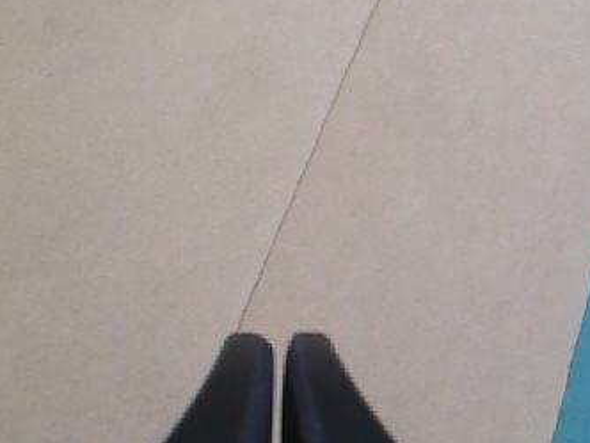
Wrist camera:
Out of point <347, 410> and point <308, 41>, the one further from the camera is point <308, 41>.
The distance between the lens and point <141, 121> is 307 millimeters.
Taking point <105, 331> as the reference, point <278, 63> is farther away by 42 millimeters.
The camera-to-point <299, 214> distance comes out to 292 millimeters.
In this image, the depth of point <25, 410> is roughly 265 millimeters.
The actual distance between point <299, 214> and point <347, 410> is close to 196 millimeters.
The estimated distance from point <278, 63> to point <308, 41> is 15 millimeters.
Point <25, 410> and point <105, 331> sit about 32 millimeters from each other.
